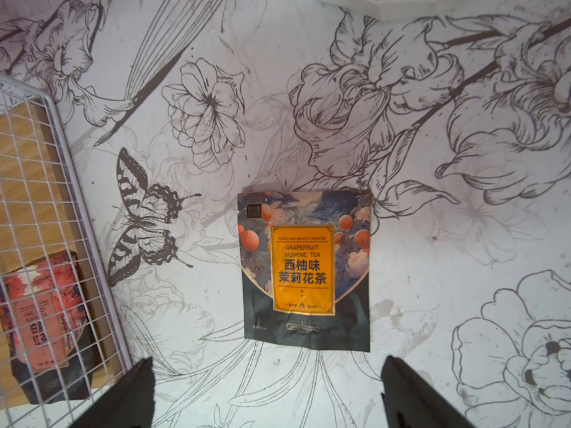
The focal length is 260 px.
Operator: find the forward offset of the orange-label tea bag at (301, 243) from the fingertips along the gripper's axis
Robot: 7.3 centimetres.
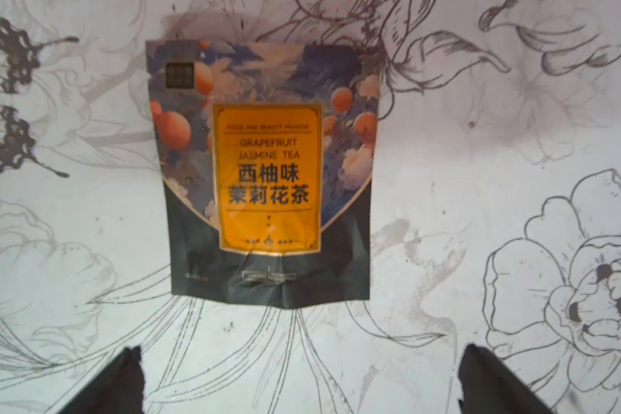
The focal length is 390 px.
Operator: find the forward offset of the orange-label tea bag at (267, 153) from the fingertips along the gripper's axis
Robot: 5.9 centimetres.
